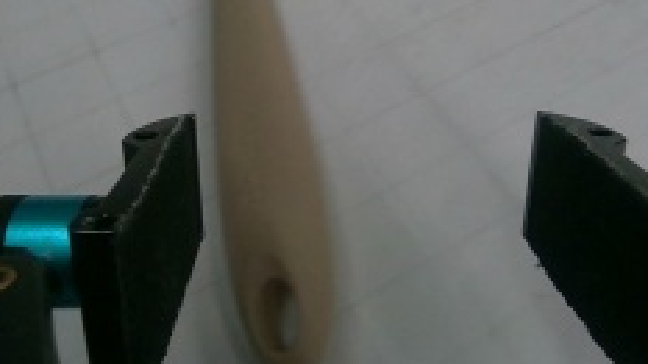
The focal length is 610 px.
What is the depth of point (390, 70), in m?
0.166
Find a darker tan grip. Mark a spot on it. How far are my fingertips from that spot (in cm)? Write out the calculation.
Where the fingertips would meet: at (350, 181), depth ≈ 11.2 cm
Darker tan grip: at (268, 165), depth ≈ 14.5 cm
Forward = object depth - fingertip depth = 14.5 - 11.2 = 3.3 cm
Right of the fingertips ≈ -1.7 cm
Down from the fingertips ≈ -0.2 cm
Straight-line distance = sqrt(forward^2 + right^2 + down^2) = sqrt(3.3^2 + (-1.7)^2 + (-0.2)^2) = 3.7 cm
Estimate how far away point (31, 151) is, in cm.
15.4
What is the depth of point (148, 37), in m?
0.175
